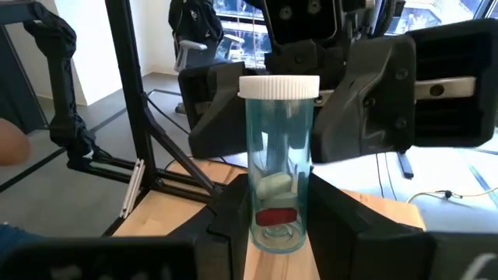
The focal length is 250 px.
How far away from the viewer does the green-tinted medicine bottle near [276, 162] sit?
A) 0.085 meters B) 0.051 meters C) 0.030 meters D) 0.018 meters
A
will need to grip the green-tinted medicine bottle near [276, 162], how wide is it
A) 0.005 meters B) 0.022 meters C) 0.002 meters D) 0.010 meters
B
